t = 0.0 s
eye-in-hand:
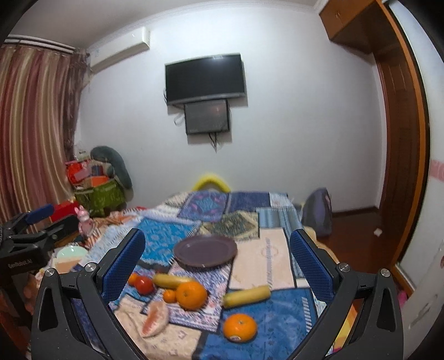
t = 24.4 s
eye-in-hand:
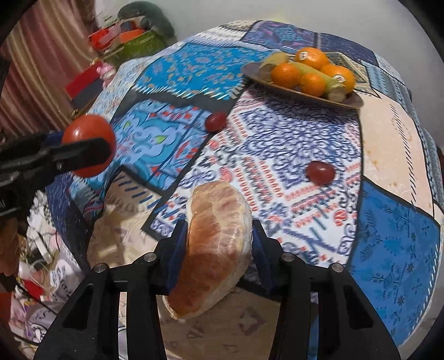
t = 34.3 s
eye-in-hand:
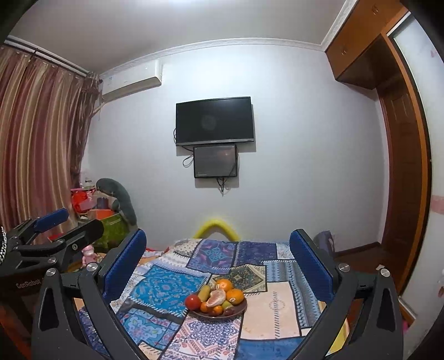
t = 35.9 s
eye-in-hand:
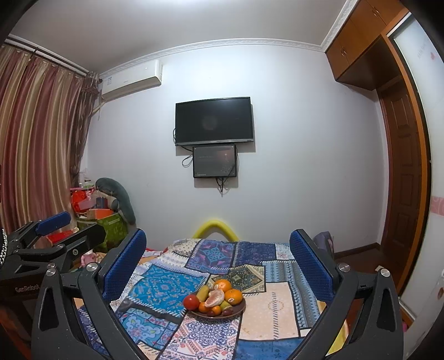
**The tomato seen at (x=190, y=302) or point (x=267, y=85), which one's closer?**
The tomato seen at (x=190, y=302).

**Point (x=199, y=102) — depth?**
1.50 m.

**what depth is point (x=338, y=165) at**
1.41 m.

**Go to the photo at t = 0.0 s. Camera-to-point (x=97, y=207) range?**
1.35 m.

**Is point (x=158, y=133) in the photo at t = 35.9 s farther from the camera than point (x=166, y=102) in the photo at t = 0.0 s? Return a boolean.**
True

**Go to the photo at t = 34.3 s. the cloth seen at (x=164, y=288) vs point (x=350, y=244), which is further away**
Point (x=350, y=244).

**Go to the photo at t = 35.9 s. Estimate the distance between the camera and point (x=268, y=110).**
1.48 m.

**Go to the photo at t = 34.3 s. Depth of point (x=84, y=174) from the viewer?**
1.69 m.

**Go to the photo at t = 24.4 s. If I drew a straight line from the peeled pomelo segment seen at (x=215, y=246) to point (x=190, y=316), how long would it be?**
0.05 m.

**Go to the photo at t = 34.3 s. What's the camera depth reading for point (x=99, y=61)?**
1.38 m.

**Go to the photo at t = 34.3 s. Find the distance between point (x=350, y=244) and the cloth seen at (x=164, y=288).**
1.98 m.

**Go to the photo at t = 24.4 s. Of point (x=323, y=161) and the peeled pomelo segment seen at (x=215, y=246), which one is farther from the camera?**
Point (x=323, y=161).

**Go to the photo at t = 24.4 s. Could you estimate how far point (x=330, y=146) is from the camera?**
0.15 m.

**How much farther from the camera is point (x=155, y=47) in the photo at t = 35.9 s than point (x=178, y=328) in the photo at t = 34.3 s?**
1.10 m.

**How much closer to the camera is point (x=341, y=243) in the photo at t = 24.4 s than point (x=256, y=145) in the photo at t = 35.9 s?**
1.41 m.

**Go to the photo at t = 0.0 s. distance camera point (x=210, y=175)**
1.62 m.

